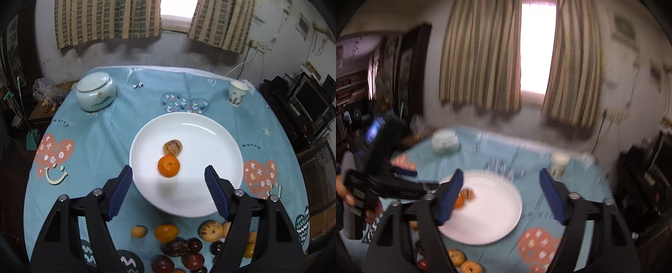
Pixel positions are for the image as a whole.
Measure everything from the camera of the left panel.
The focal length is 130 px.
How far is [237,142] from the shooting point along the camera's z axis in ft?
1.13

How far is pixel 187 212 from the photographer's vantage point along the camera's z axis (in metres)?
0.20

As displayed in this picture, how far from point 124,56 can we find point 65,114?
2.599 ft

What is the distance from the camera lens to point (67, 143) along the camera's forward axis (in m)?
0.27

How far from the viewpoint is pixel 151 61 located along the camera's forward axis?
3.088 ft

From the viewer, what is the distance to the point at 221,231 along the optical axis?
17.7 centimetres

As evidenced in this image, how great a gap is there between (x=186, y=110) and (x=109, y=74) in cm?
37.3

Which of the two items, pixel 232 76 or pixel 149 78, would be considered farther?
pixel 232 76

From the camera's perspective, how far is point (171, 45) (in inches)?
32.97

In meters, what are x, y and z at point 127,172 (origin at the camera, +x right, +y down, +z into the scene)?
(-0.034, 0.034, 0.104)

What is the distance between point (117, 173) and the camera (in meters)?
0.25

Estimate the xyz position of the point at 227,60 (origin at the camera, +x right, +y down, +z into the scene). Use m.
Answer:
(0.519, -0.635, 0.914)

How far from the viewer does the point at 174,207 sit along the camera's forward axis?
212 millimetres

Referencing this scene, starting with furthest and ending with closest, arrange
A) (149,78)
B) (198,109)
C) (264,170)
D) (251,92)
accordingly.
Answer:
(251,92) > (149,78) > (198,109) > (264,170)

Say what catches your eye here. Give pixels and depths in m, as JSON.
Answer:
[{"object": "pale lidded ceramic jar", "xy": [95, 94], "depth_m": 0.309}, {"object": "round orange mandarin", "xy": [168, 165], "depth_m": 0.241}, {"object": "round white plate", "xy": [210, 151], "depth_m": 0.309}, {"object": "blue heart-print cloth", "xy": [101, 137], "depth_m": 0.298}, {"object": "patterned paper cup", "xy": [237, 95], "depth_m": 0.410}]

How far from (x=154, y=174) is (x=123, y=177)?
0.569ft

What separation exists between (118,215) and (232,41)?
1.08 metres
